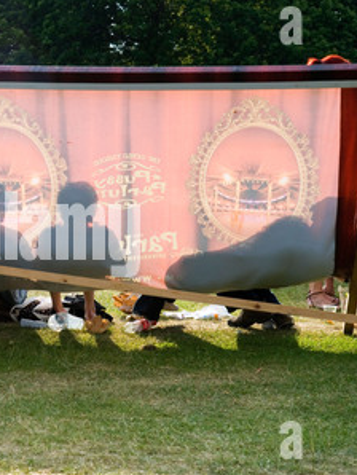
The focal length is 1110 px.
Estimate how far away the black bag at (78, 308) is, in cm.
775.0
